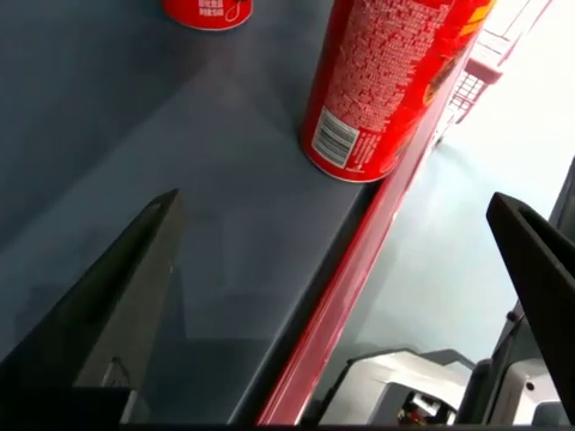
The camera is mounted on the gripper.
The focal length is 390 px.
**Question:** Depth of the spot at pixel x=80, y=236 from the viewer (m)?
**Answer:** 0.203

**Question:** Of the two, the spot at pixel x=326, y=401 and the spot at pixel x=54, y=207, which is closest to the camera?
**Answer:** spot at pixel x=54, y=207

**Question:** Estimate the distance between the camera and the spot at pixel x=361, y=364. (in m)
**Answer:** 0.930

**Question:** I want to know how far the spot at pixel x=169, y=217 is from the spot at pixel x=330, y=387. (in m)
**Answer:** 0.999

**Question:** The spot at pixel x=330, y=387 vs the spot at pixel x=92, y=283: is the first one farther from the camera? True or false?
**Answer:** true

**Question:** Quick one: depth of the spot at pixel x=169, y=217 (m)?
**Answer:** 0.112

